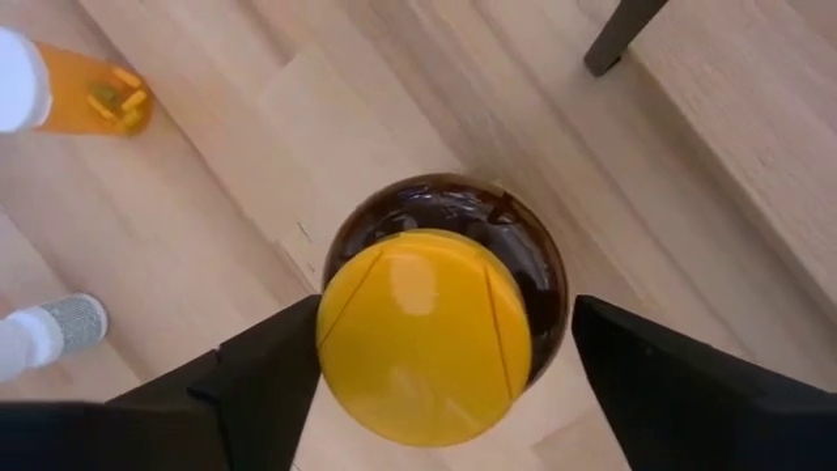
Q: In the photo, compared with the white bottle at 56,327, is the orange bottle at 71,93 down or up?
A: up
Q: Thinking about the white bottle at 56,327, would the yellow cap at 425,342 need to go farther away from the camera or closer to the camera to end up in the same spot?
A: farther
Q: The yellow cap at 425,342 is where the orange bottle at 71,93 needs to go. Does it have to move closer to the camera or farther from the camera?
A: closer
